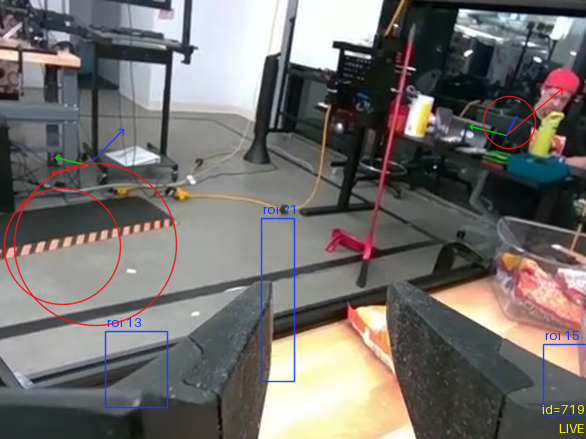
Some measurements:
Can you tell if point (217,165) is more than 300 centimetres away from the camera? Yes
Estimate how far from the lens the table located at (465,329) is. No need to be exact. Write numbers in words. Eight centimetres
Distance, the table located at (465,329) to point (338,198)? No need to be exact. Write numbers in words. Three hundred eight centimetres
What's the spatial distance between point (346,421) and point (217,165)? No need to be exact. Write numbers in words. Three hundred thirty centimetres
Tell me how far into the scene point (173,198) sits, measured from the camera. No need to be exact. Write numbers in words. Two hundred eighty-four centimetres
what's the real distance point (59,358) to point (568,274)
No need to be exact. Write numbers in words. One hundred fifty-one centimetres
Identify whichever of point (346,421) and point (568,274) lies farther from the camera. Point (568,274)
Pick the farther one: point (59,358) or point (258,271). Point (258,271)
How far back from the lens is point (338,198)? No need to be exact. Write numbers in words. Three hundred fourteen centimetres
